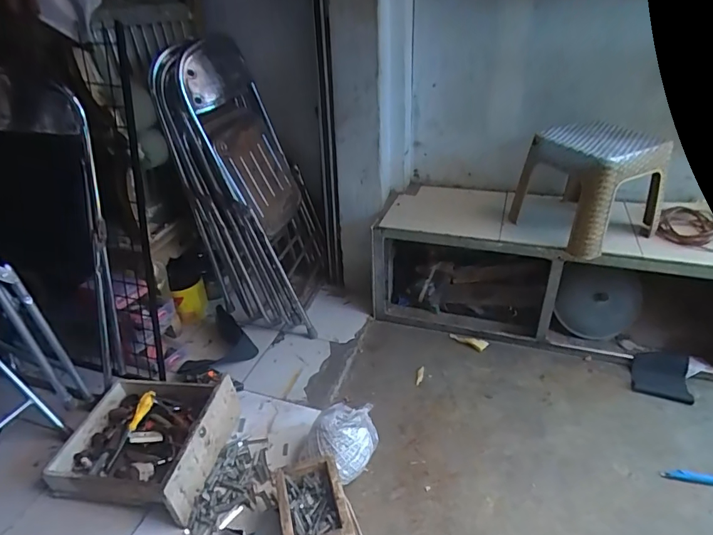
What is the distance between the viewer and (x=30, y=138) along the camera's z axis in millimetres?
1138

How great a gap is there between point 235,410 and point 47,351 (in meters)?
0.537

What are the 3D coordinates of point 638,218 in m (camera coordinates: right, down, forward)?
(0.979, -0.171, 1.582)

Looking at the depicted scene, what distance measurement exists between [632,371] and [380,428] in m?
0.804

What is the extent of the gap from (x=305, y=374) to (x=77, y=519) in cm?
67.5

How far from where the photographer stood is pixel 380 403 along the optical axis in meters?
1.349

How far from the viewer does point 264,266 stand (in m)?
1.584

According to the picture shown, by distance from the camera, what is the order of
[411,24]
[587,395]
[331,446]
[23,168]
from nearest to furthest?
[331,446]
[23,168]
[587,395]
[411,24]

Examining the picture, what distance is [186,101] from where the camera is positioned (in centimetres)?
118.9

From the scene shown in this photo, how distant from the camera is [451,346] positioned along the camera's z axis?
1.575 meters

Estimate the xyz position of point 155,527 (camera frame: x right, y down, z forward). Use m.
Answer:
(-0.466, 0.602, 1.055)

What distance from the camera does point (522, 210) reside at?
4.961 ft

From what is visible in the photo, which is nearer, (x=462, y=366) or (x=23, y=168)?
(x=23, y=168)

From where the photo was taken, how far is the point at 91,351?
1646 mm

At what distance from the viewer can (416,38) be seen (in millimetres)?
1724

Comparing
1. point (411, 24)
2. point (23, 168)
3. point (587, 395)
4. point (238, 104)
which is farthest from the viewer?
point (411, 24)

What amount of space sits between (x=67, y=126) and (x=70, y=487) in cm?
87.6

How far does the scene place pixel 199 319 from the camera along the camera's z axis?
1.646 metres

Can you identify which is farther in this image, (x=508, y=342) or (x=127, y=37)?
(x=508, y=342)

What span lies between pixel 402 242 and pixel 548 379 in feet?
2.100

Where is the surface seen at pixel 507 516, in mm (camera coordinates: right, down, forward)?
(354, 583, 1066)

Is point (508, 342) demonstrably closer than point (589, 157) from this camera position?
No

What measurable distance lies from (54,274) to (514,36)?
164.2cm
